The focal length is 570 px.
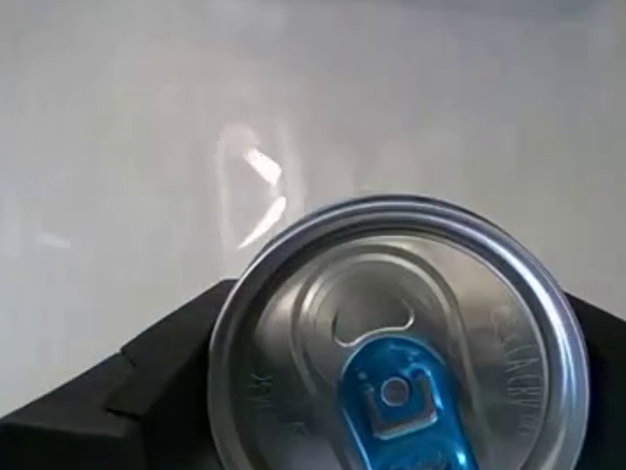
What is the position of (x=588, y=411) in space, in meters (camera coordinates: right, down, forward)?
(0.037, 0.024, 0.076)

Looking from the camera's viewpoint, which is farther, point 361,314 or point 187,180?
point 187,180

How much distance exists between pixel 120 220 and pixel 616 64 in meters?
0.284

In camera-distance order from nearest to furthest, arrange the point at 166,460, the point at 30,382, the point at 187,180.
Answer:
the point at 166,460, the point at 30,382, the point at 187,180

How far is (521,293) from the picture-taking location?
0.075 meters

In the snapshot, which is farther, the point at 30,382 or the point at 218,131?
the point at 218,131

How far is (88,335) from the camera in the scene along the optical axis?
25.9 centimetres

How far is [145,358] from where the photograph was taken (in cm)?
7.4

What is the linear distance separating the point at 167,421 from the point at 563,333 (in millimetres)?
53

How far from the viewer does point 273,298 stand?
80mm

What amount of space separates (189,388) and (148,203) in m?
0.216

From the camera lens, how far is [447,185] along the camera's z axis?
0.947 feet

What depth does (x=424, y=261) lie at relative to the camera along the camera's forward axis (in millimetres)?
77

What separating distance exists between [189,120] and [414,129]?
116 mm

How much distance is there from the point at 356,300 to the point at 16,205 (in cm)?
24.4

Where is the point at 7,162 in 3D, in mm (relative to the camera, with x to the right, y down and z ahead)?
(-146, -35, 277)

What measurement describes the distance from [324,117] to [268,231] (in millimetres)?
68

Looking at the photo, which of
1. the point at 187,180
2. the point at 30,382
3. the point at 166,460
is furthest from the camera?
the point at 187,180

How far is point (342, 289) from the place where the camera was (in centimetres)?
7.8

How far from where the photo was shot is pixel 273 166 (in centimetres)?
28.5

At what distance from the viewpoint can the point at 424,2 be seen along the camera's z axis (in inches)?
12.46

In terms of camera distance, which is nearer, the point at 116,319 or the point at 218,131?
the point at 116,319

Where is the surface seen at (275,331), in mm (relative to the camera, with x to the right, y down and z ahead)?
(-5, 13, 79)
